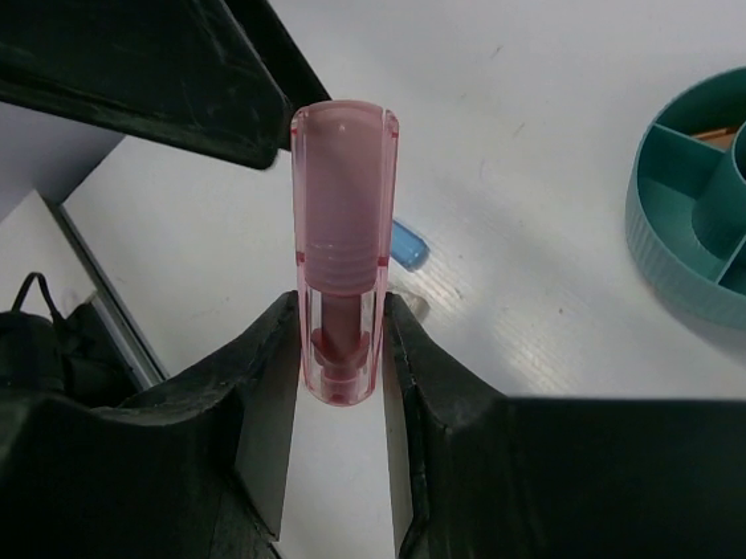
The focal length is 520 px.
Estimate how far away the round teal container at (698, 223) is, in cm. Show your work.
Physical span ≈ 14.3 cm
Opposite edges: (699, 84), (699, 315)
Apparent span = 315 - 84 = 231 px
Depth = focal length · physical span / apparent span = 520 · 14.3 / 231 = 32.2 cm
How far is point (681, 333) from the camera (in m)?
0.353
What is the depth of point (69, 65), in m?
0.087
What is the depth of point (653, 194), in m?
0.365
